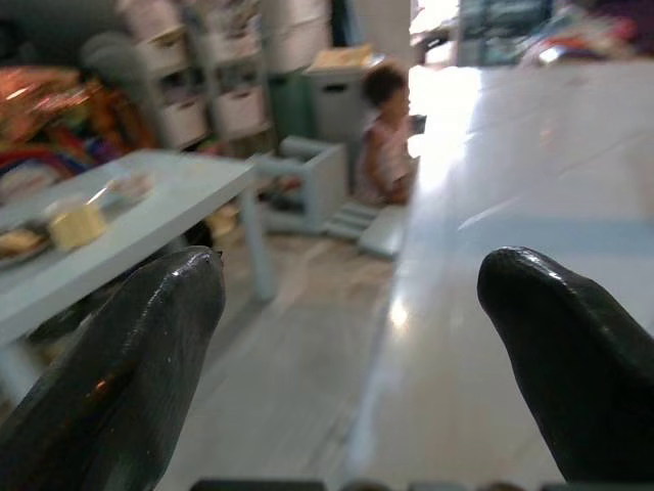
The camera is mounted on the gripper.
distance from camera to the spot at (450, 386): 15cm.
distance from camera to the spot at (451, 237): 24cm.
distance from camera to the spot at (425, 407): 15cm.
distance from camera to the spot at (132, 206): 97cm.
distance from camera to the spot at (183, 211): 93cm.
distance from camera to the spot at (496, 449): 13cm.
